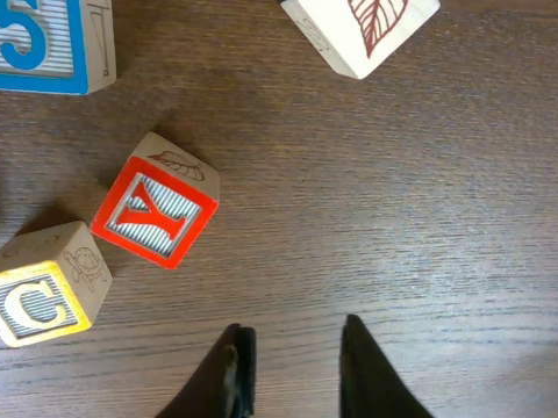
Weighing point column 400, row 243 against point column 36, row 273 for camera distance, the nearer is point column 36, row 273.
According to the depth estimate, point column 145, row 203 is 118 mm from the camera.
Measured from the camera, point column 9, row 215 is 145 mm away.
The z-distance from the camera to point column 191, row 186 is 118 mm.
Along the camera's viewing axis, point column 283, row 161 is 151 mm out.
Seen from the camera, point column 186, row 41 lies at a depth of 129 mm.
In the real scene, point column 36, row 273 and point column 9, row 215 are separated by 38 mm, point to point.
